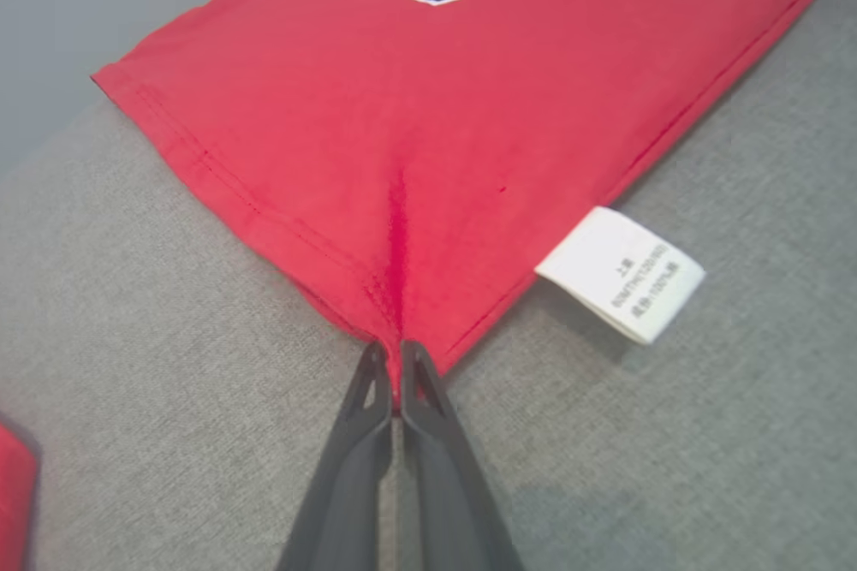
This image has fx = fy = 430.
The white care label — how wide is it in reality?
[A] 0.046 meters
[B] 0.030 meters
[C] 0.020 meters
[B] 0.030 meters
Estimate how far from the lens the white care label is.
[A] 0.096 meters
[B] 0.162 meters
[A] 0.096 meters
